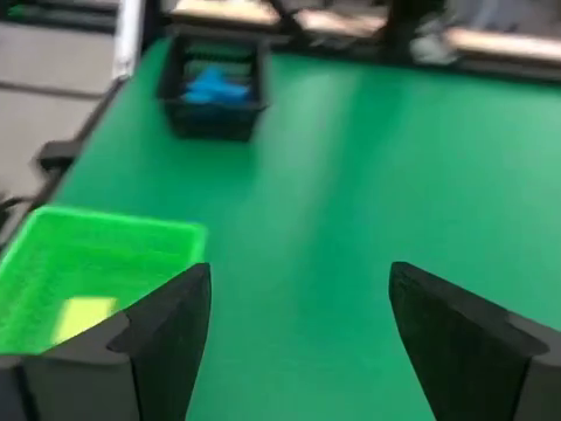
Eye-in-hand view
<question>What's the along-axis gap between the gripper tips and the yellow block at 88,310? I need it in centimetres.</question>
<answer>About 10.9 centimetres along the axis.</answer>
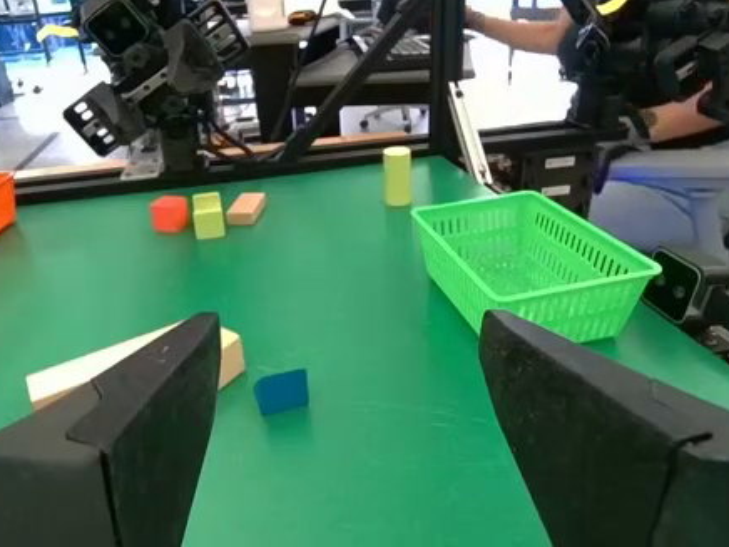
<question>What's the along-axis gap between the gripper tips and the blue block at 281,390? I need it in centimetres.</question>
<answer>About 18.0 centimetres along the axis.</answer>
